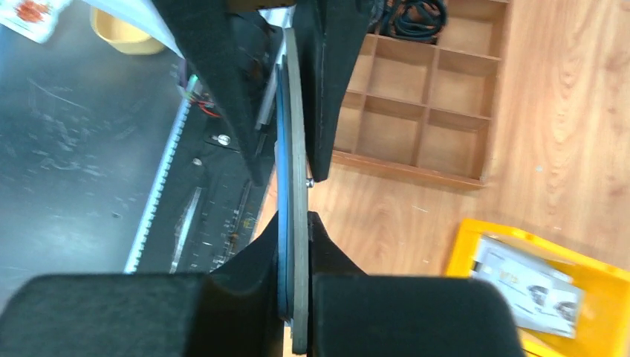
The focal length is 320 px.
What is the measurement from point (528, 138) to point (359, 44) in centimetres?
44.6

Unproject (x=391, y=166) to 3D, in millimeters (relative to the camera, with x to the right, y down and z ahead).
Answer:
(100, -12, 403)

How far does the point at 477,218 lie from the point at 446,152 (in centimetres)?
9.9

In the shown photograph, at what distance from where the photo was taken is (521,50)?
46.6 cm

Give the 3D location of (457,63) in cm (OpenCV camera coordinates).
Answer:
(20.2, -15.7, 44.1)

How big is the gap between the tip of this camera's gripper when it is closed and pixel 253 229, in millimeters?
314

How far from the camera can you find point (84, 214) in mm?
460

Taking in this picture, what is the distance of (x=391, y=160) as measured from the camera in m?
0.45

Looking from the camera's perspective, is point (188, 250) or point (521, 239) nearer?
point (521, 239)

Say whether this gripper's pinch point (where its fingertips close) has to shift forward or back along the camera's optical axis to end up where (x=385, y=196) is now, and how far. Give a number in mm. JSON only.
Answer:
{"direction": "forward", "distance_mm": 296}

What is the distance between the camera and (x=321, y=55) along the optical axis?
0.348 feet

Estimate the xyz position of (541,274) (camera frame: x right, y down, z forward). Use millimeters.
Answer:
(291, 124, 400)

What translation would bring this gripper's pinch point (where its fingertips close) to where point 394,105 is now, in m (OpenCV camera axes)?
(0.115, -0.115, 0.277)

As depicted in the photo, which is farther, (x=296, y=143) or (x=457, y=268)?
(x=457, y=268)

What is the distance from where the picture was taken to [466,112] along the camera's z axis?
0.45 m

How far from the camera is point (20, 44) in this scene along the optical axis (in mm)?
505

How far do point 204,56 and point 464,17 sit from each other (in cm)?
49.3

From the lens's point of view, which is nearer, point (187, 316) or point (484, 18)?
point (187, 316)

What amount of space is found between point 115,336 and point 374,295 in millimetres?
25

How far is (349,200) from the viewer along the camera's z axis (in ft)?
1.47

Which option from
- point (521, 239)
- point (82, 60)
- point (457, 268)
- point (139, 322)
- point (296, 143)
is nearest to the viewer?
point (139, 322)

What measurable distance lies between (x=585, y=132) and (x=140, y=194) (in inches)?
25.13

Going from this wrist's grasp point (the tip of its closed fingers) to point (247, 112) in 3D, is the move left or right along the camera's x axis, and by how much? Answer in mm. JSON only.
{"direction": "left", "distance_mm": 17}

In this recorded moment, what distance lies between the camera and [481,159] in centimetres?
41.2

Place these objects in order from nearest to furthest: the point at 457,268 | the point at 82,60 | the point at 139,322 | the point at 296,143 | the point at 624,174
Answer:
the point at 139,322 → the point at 296,143 → the point at 457,268 → the point at 624,174 → the point at 82,60

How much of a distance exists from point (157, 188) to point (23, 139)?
0.753 ft

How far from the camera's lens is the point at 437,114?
0.42 meters
